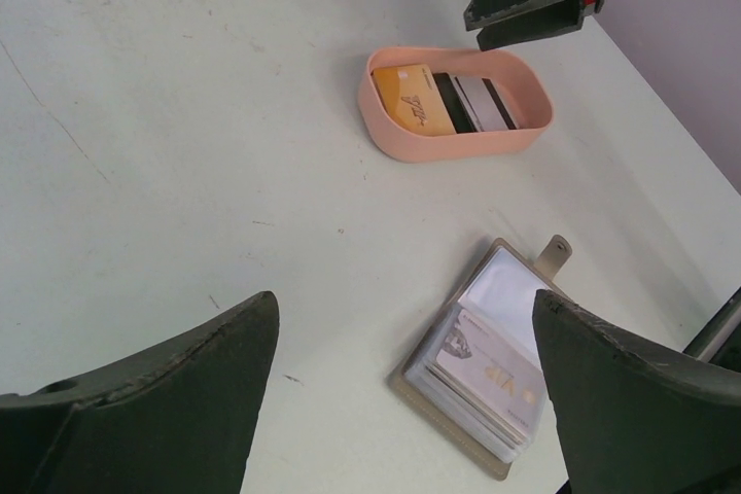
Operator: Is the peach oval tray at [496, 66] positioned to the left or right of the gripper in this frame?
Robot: Confirmed: right.
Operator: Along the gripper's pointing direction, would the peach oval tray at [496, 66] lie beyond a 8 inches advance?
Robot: Yep
